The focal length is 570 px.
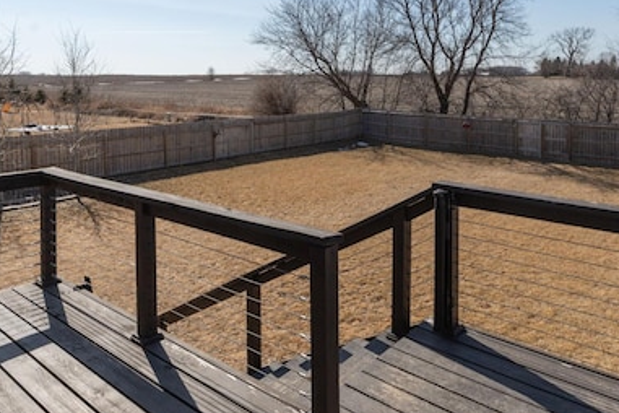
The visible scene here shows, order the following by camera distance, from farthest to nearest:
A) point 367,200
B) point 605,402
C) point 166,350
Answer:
point 367,200
point 166,350
point 605,402

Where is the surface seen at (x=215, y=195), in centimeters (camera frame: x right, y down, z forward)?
(-210, -24, 1274)

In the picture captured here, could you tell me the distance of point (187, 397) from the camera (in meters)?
2.35

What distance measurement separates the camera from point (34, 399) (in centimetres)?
236

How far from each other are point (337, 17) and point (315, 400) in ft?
77.6

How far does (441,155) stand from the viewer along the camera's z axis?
1885 cm

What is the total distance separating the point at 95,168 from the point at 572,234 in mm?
10865

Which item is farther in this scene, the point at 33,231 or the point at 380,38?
the point at 380,38

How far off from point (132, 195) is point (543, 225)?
8.63 metres

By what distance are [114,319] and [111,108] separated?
32.2 m

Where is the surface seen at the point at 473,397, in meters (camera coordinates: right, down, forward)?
(0.68, 0.80, 2.38)

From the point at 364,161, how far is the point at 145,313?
49.4 ft

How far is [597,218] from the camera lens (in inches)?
91.2

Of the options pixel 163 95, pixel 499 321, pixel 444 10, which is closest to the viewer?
pixel 499 321

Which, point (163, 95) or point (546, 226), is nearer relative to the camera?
point (546, 226)

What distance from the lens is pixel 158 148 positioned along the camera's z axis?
15710mm

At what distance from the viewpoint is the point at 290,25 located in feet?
78.4

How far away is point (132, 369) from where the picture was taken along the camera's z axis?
2.58m

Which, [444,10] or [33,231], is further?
[444,10]

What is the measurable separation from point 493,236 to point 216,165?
961 cm

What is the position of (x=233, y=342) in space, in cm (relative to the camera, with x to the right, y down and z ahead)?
(-72, 129, 540)

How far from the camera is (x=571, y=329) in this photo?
5656mm

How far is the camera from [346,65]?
79.1 ft
